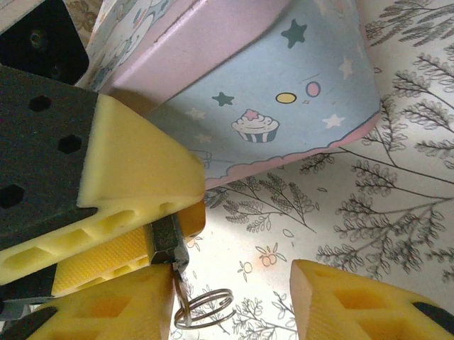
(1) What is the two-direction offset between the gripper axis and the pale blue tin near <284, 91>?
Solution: 1.6 cm to the right / 5.8 cm up
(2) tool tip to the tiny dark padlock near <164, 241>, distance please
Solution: around 2.6 cm
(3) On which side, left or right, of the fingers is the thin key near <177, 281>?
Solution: left
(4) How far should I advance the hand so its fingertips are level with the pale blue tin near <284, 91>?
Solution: around 1.6 cm
